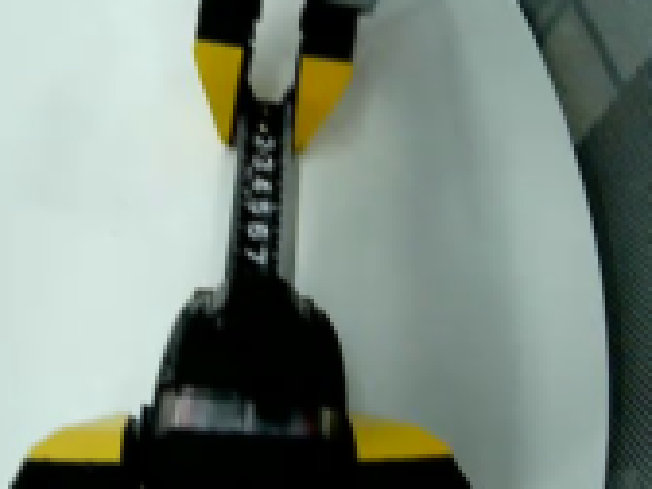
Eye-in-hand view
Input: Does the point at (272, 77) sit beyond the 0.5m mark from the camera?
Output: No
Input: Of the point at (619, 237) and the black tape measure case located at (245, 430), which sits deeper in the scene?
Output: The point at (619, 237)
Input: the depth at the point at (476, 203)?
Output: ~0.212m
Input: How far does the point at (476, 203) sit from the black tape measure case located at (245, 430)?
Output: ~0.168m
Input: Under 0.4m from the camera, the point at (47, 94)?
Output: Yes
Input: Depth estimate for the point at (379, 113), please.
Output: ~0.220m
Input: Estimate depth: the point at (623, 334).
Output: ~0.220m
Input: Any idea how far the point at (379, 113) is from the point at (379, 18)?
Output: ~0.075m
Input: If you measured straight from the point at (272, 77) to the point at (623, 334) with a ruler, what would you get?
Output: ~0.245m
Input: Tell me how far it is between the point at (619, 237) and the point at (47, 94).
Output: ~0.336m
